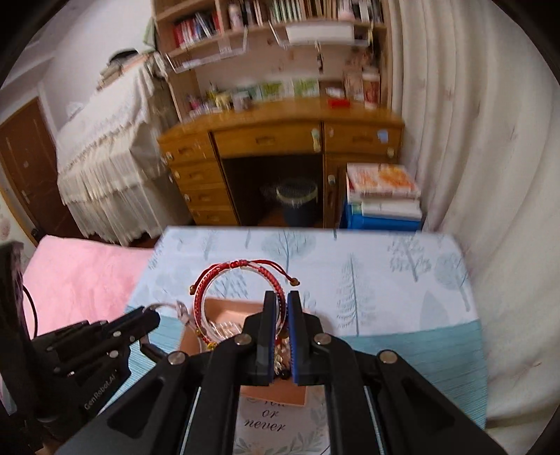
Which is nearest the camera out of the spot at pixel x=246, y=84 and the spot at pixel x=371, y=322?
The spot at pixel x=371, y=322
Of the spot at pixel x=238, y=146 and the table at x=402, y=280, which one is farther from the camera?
The spot at pixel x=238, y=146
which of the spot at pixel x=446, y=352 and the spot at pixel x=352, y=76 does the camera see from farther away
The spot at pixel x=352, y=76
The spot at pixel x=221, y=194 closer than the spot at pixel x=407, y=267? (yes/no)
No
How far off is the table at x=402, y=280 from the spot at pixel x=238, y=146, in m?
Approximately 0.874 metres
